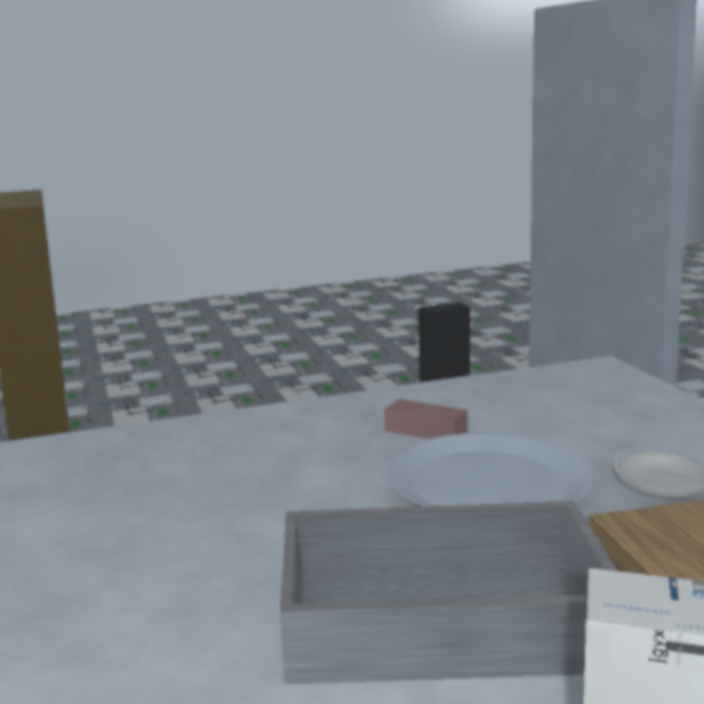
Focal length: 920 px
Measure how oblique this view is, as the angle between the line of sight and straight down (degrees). 73 degrees.
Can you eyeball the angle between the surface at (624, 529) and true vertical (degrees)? 90 degrees.
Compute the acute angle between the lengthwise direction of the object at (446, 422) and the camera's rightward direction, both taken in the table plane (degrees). 29 degrees.
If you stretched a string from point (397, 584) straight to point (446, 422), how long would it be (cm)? 27.6 centimetres.
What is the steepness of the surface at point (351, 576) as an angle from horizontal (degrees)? 0 degrees.
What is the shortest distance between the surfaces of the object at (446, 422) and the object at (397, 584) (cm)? 22.8 centimetres.
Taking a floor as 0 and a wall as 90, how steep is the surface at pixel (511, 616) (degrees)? 90 degrees.
